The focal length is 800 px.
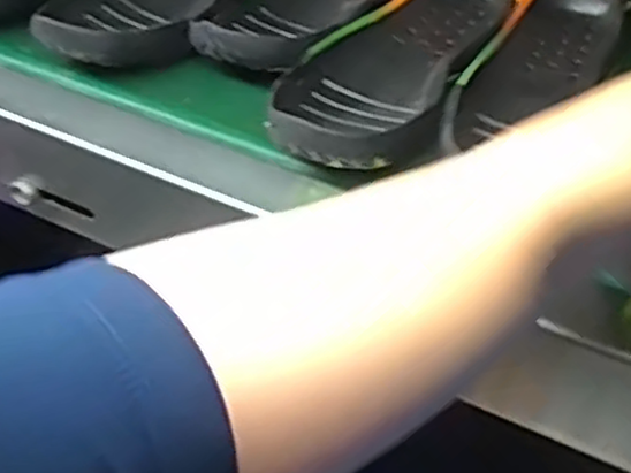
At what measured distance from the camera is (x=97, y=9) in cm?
56.3

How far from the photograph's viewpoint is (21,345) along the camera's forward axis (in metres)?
0.214

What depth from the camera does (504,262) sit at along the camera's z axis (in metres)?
0.232

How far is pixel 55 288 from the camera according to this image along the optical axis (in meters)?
0.219

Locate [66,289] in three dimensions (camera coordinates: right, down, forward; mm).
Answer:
(-60, 12, 218)

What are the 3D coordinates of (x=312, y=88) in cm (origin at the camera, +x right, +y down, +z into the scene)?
(-0.1, -8.9, 47.9)

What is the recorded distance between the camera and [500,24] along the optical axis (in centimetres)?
51.5

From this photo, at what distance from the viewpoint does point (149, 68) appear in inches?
20.72

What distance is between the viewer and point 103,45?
0.505 meters

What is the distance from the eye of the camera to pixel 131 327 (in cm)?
21.7

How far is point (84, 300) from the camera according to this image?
217 millimetres
